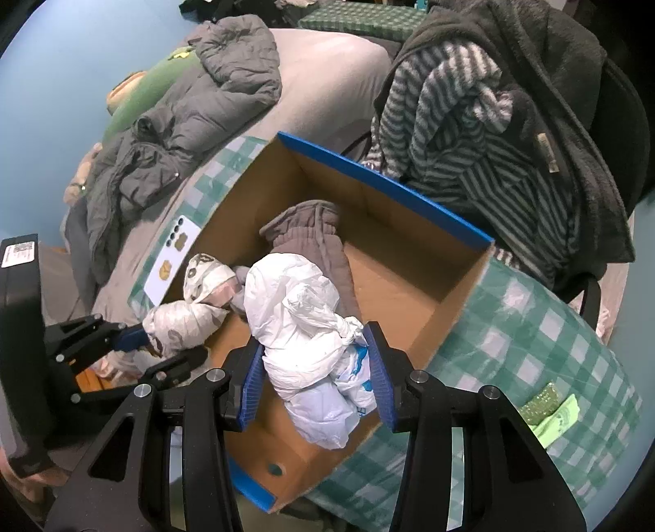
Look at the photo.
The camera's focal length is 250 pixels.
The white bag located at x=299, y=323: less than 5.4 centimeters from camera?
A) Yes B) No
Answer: B) No
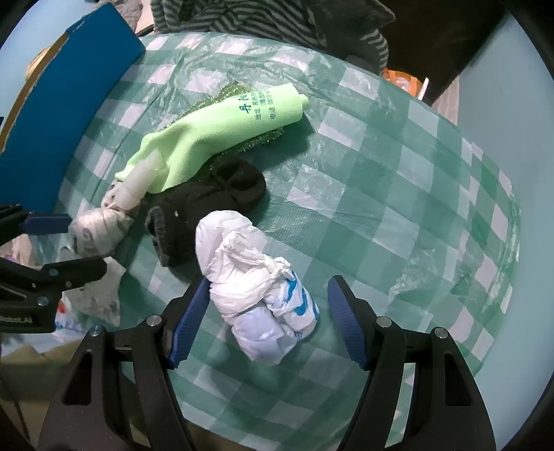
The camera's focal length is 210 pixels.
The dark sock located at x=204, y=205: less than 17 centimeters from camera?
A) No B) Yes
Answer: B) Yes
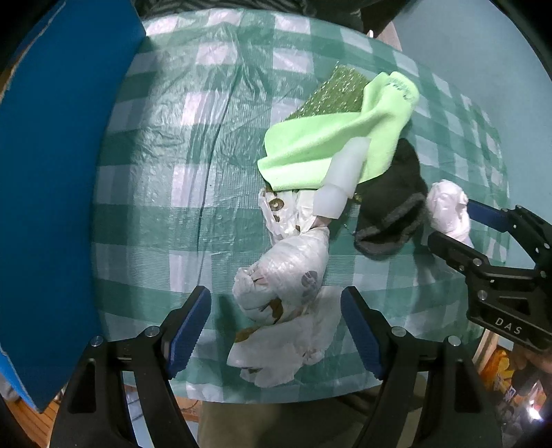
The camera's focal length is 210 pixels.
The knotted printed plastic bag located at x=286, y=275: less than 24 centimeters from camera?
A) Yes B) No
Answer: A) Yes
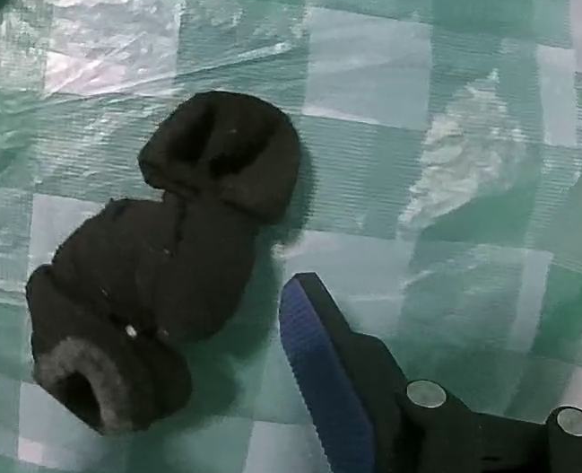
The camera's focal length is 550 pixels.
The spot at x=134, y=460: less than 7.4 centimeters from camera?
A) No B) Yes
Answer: A) No
